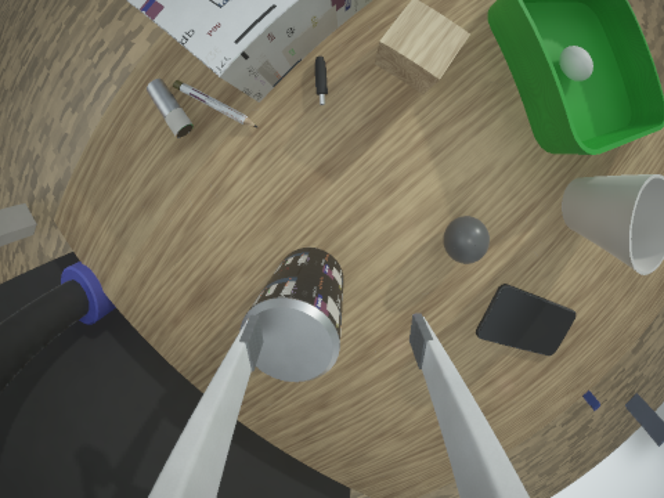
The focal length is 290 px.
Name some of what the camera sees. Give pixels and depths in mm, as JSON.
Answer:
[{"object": "pencil", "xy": [213, 103], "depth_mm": 243}, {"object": "block", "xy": [419, 46], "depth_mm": 181}, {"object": "cup", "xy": [613, 216], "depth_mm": 168}, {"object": "battery", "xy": [169, 108], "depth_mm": 235}, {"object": "ball", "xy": [466, 240], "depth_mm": 232}, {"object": "plug", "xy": [321, 79], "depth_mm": 232}]

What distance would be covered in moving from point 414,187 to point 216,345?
286mm

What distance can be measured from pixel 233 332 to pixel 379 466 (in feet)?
1.059

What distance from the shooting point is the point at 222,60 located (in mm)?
157

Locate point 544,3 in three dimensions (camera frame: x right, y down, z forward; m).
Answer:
(0.241, -0.281, 0.187)

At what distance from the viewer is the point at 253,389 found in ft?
1.124

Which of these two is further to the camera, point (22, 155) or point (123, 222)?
point (22, 155)

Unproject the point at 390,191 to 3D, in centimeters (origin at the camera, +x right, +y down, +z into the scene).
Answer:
(5.5, -5.3, 26.6)

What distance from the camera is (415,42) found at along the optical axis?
0.590 ft

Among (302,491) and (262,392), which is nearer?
(262,392)

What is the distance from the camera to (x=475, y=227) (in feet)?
0.761

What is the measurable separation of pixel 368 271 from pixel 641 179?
277mm

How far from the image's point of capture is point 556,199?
254 millimetres

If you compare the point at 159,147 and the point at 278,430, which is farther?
the point at 278,430

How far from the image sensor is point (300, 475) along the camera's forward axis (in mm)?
497

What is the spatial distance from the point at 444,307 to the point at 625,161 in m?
0.317

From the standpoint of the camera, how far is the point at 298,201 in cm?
27.4

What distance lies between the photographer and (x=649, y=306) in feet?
0.918
